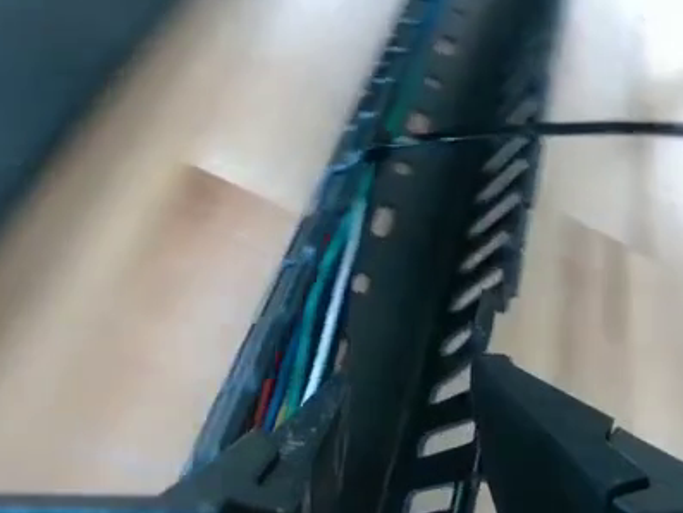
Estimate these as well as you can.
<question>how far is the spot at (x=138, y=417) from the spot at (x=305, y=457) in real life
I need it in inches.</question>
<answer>3.2 in.</answer>
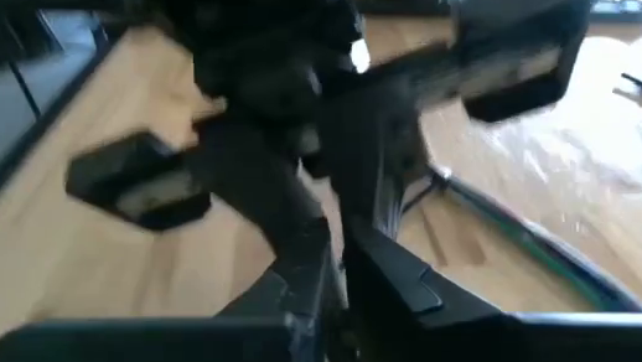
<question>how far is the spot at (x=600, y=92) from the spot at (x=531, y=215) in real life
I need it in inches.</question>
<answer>8.6 in.</answer>
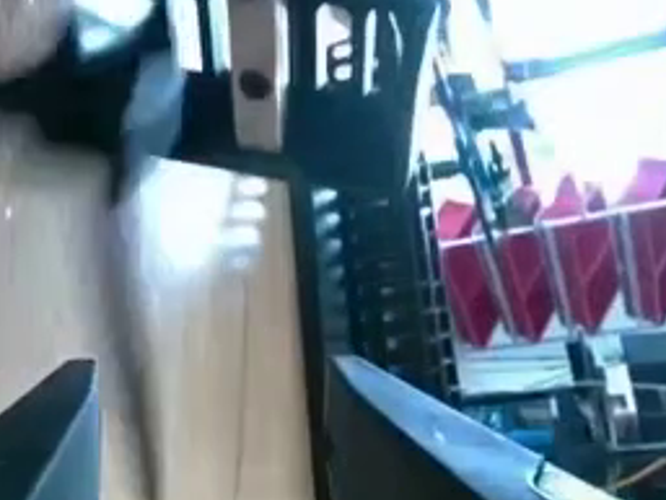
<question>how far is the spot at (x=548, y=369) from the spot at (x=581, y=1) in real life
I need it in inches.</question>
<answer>57.1 in.</answer>
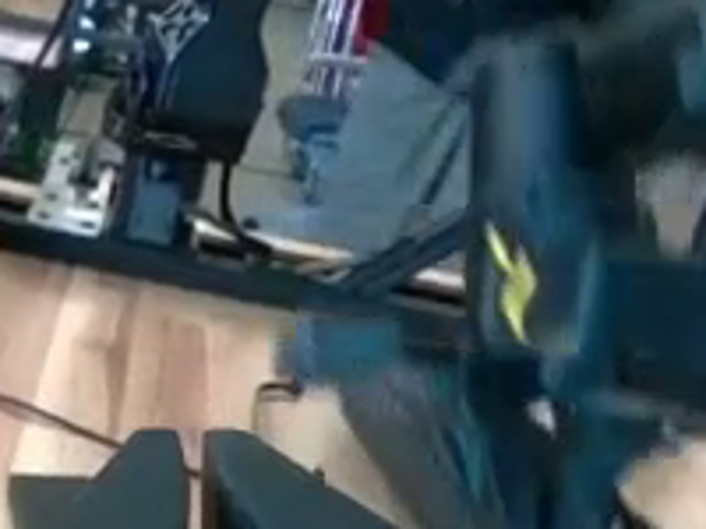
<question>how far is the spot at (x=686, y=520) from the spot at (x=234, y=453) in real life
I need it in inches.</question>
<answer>21.9 in.</answer>
